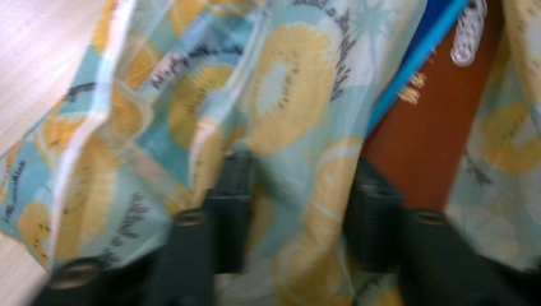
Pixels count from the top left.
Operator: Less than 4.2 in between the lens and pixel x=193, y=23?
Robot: No.
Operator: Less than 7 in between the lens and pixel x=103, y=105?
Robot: Yes.
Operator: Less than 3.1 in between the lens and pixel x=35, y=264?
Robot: No.
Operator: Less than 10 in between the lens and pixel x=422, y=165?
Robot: Yes.
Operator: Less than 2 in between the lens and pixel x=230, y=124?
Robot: No.
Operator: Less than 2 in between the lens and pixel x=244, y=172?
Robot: No.
